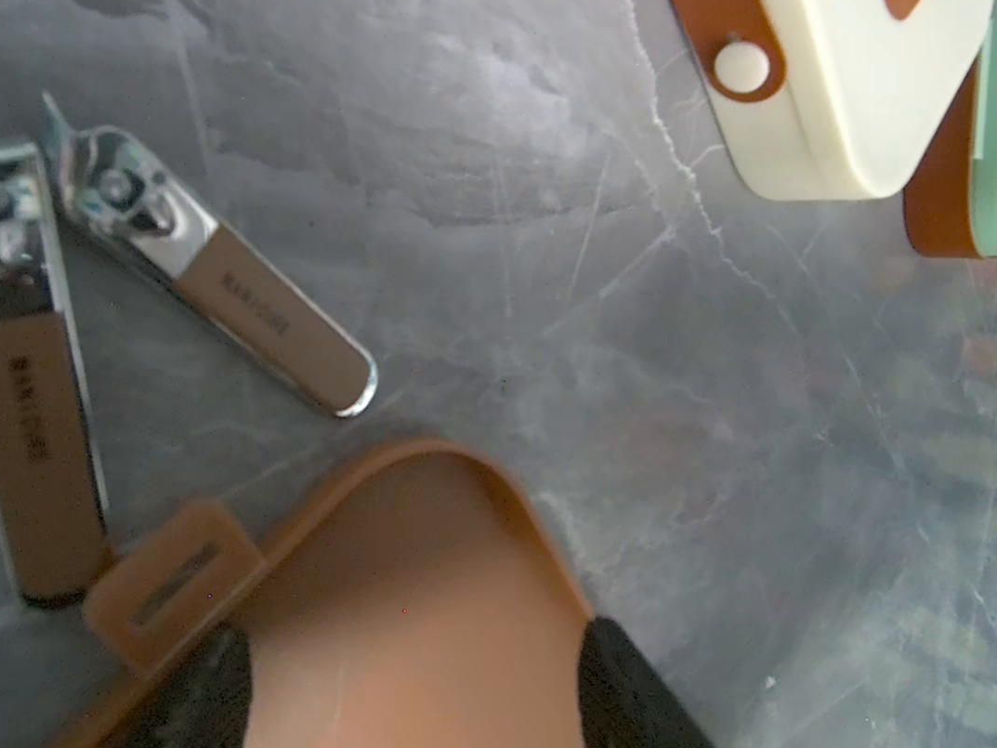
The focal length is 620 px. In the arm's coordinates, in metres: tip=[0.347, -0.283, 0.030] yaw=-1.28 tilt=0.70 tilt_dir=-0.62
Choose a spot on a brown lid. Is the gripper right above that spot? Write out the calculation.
Brown lid: at (410, 608)
Where the gripper would land: (379, 607)
Offset right in the image ~ 0.007 m
Offset up in the image ~ -0.002 m
Image right, in the arm's axes = (cos(yaw), sin(yaw)) = (cos(-1.28), sin(-1.28)) = (0.287, -0.958)
Image up, in the arm's axes = (-sin(yaw), cos(yaw)) = (0.958, 0.287)
Move = offset right * image right + offset up * image up = 0.007 * (0.287, -0.958) + (-0.002) * (0.958, 0.287) = (0.000, -0.007) m
New position = tip + move = (0.347, -0.283) + (0.000, -0.007) = (0.347, -0.290) m
Length of the move = sqrt(0.000**2 + (-0.007)**2) = 0.007 m
Lined up (within 0.02 m)? 0.007 < 0.02, so yes
